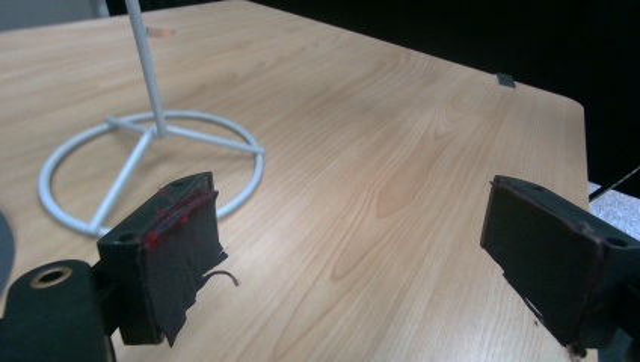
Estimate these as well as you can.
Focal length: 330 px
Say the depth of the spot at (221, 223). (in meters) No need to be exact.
roughly 0.19 meters
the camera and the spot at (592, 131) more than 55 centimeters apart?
yes
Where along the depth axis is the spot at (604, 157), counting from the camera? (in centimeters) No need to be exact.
roughly 106 centimeters
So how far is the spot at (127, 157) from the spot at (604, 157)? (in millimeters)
roughly 1356 millimeters
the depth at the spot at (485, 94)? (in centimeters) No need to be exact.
roughly 41 centimeters
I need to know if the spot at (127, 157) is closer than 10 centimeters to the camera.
no
